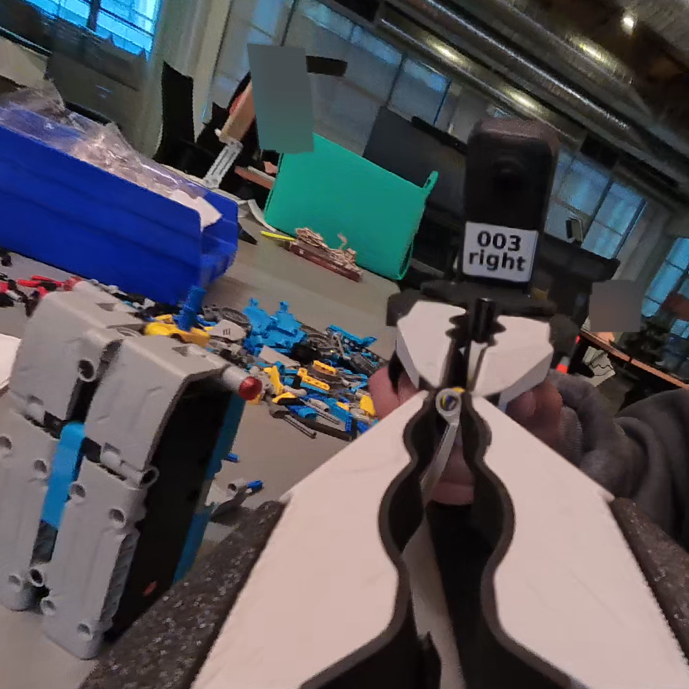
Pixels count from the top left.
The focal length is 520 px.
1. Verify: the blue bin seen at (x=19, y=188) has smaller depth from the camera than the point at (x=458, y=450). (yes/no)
No.
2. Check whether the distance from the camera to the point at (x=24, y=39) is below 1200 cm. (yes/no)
Yes.
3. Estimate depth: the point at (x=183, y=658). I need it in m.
Around 0.066 m.
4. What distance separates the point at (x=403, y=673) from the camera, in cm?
Approximately 6.5 cm.
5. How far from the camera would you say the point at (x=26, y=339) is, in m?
The depth is 0.191 m.
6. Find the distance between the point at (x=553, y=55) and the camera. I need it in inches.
Maybe 197.8 in.
